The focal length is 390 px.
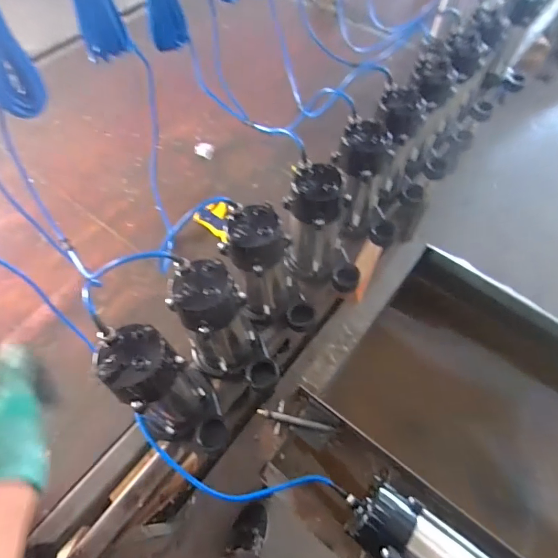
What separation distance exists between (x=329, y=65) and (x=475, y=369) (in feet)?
2.927

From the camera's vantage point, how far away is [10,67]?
0.512 metres

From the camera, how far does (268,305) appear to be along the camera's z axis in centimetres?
71.2

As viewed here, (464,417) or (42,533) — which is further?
(464,417)

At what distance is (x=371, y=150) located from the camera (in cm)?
68.9

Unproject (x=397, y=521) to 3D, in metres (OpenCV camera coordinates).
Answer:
(0.156, 0.319, 0.515)

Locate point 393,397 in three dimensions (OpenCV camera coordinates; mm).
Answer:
(298, 309, 1022)

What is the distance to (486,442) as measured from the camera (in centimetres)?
85.9

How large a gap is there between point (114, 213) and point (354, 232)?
0.537 meters

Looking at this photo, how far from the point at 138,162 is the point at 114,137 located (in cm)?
10.8

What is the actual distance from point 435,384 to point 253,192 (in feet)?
2.107

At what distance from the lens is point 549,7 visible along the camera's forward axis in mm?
1374

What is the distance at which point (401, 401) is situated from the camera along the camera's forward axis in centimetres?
100.9

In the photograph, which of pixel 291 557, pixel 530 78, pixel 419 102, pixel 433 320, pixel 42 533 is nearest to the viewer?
pixel 42 533

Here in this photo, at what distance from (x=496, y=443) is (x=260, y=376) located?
22.24 inches

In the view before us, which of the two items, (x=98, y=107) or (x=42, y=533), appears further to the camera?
(x=98, y=107)

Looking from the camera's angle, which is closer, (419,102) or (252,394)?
(419,102)

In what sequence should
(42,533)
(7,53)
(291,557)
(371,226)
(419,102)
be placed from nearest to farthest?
(7,53) → (42,533) → (419,102) → (371,226) → (291,557)

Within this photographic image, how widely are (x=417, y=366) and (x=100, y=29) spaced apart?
3.091ft

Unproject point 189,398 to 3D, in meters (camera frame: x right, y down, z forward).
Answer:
(-0.140, 0.188, 0.614)

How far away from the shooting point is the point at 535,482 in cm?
77.5

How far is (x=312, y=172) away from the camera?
64.4cm

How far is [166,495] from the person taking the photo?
111.9 cm
